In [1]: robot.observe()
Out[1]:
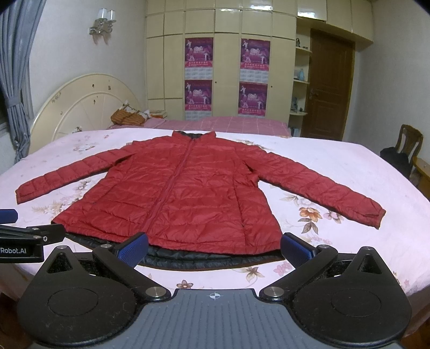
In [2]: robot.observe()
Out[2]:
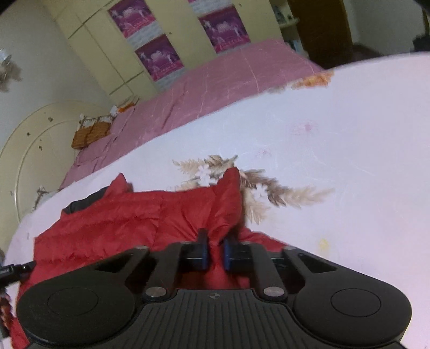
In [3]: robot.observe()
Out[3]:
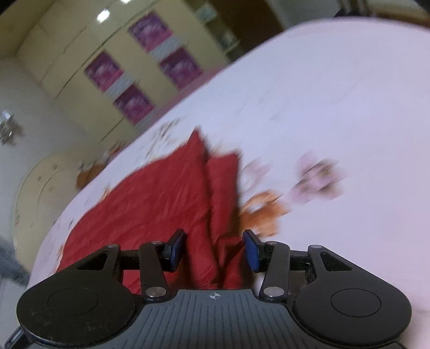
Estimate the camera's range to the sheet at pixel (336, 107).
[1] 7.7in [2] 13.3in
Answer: [1]
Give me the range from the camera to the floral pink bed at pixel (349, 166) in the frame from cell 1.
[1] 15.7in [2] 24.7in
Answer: [2]
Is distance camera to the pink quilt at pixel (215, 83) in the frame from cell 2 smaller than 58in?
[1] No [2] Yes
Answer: [2]
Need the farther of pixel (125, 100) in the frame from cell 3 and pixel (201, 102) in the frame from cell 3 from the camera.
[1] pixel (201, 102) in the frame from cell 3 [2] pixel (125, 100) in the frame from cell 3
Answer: [2]
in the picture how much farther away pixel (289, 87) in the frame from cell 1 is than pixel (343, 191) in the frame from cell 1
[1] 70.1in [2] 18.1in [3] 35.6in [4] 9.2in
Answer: [1]
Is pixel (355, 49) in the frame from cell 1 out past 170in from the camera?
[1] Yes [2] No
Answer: [2]
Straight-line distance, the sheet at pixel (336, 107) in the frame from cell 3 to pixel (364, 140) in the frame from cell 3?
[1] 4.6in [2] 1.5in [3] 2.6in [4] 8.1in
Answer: [3]
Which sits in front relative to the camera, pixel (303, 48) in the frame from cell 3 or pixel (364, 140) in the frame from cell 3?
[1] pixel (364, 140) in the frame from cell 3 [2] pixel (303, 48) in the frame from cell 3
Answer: [1]
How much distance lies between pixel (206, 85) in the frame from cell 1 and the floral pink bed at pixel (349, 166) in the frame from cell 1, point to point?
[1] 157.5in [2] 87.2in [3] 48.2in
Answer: [2]
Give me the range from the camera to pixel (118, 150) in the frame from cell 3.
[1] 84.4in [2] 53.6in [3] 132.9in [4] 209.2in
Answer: [1]
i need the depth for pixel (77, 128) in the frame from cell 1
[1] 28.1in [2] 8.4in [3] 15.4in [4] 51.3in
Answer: [4]
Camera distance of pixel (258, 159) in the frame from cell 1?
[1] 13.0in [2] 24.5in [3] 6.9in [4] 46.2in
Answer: [2]
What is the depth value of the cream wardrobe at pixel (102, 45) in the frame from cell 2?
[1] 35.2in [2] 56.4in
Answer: [2]
